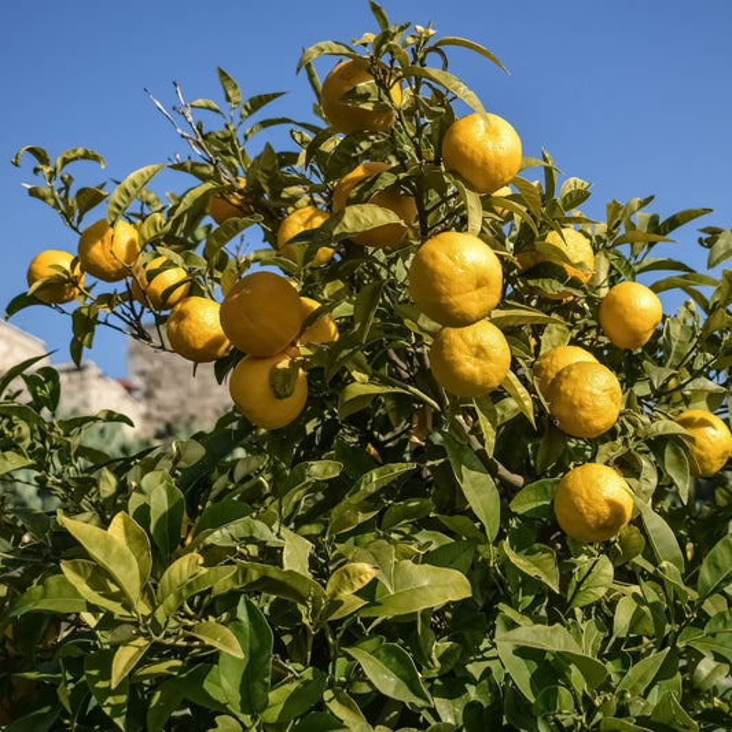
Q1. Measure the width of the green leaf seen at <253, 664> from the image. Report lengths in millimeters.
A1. 42mm

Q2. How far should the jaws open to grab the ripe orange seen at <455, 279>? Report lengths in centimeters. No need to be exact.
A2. 8cm

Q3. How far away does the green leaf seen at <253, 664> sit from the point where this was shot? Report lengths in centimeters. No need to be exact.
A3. 104cm

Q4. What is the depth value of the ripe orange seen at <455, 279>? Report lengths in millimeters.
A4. 1032mm

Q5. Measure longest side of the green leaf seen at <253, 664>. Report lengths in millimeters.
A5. 89mm

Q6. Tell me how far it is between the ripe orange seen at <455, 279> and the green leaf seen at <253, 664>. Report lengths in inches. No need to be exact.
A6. 14in

